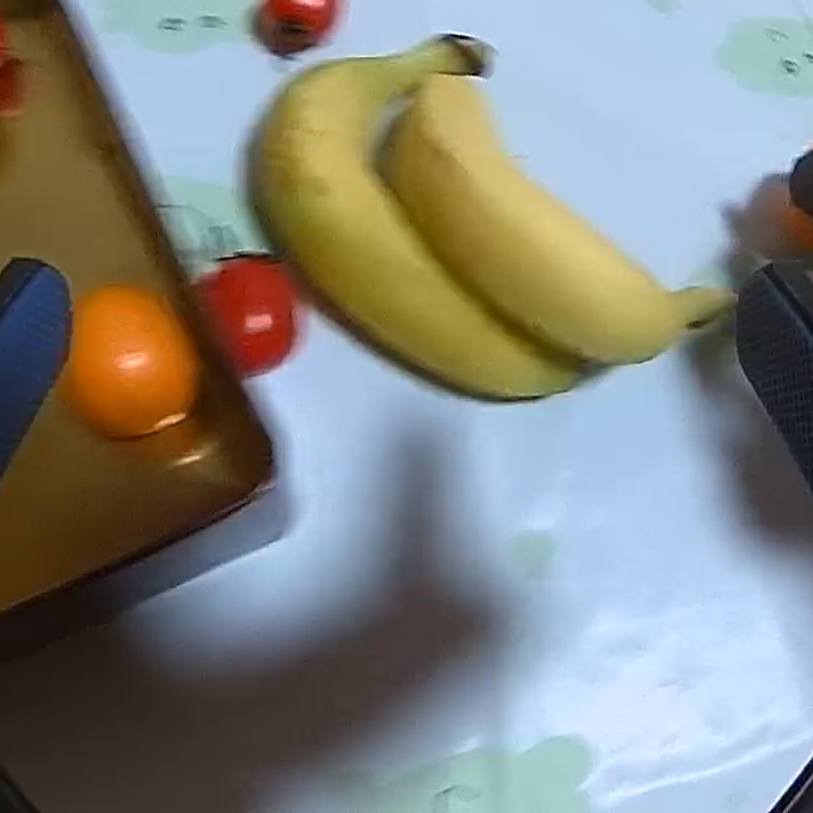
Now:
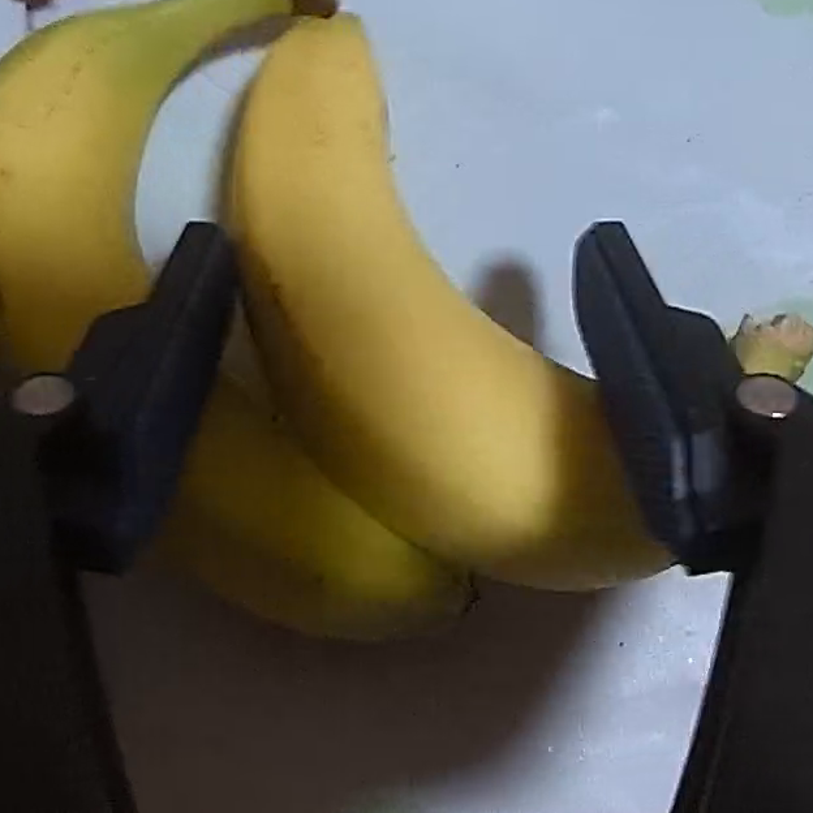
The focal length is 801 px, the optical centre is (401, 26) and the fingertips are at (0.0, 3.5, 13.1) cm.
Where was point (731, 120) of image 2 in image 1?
[719, 144]
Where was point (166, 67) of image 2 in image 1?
[386, 94]
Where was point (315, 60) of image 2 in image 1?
[476, 98]
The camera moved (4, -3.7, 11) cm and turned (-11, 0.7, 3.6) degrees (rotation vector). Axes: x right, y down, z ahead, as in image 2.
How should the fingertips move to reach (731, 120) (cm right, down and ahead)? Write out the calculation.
Same point in image 1: (719, 144)
Lens distortion: noticeable, but triangulation still works here
Corrected for the turn = (719, 144) rotated by (11, -0.7, -3.6) degrees = (707, -30)
Shift in y = -30 - 120 = -150 px
Pixels from centre = -30 - 26 = -56 px
Depth = (focal length × move down - pixels from centre × move ahead) / shift = (801 × (-3.7) - (-56) × 11) / (-150) = (-2963.7 - (-616)) / (-150) = -2347.7 / (-150) = 15.7 cm
Right of the camera ≈ 6.9 cm
Down from the camera ≈ 1.9 cm
From the fingertips = (right, down, depth) - fingertips = (6.9, 1.9, 15.7) - (0.0, 3.5, 13.1) = (6.9, -1.6, 2.6) cm
Is that point where the fingertips would close? no
